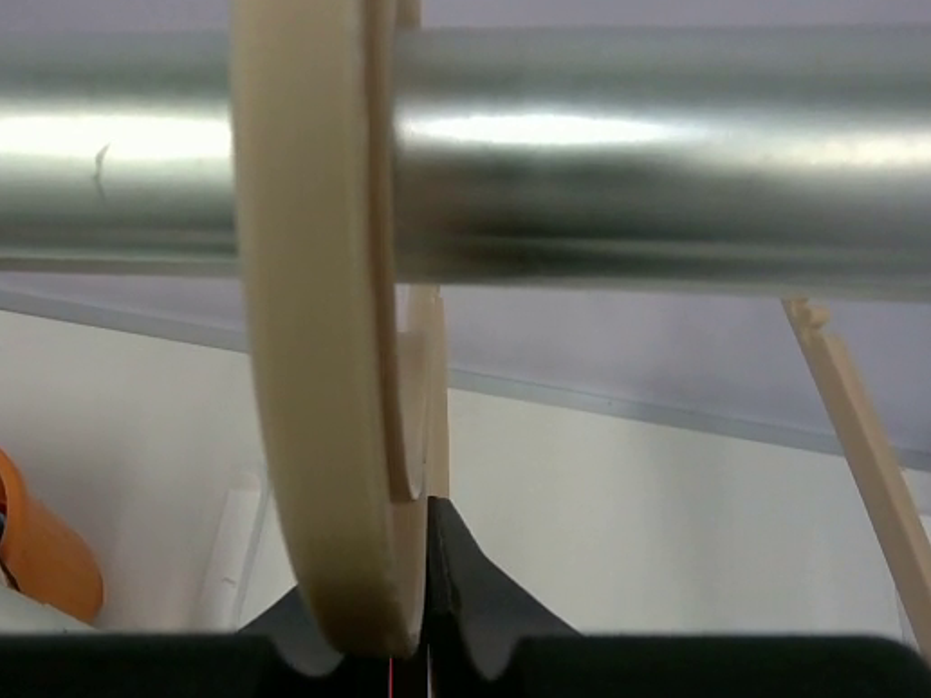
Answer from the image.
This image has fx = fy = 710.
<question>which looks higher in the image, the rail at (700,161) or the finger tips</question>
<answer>the rail at (700,161)</answer>
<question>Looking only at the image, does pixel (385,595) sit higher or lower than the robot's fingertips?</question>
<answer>lower</answer>
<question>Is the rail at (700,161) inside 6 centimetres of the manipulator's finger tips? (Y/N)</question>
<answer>N</answer>
